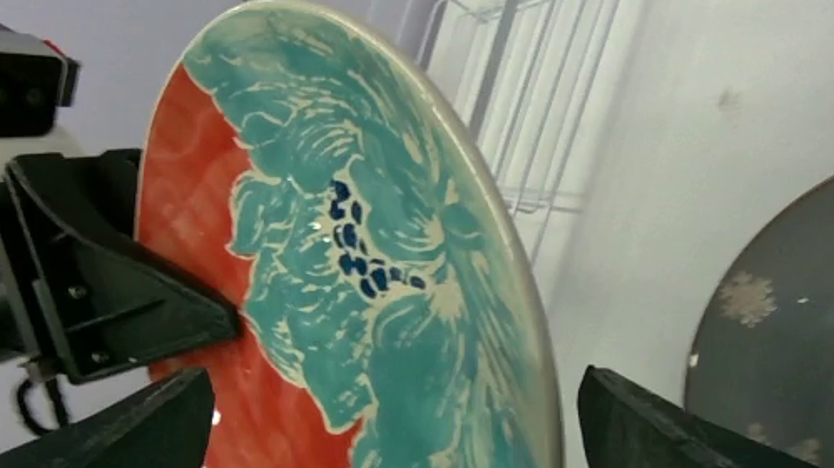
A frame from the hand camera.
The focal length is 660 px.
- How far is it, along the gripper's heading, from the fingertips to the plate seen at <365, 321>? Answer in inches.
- Approximately 1.4 inches
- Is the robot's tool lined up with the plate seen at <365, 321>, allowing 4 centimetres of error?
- Yes
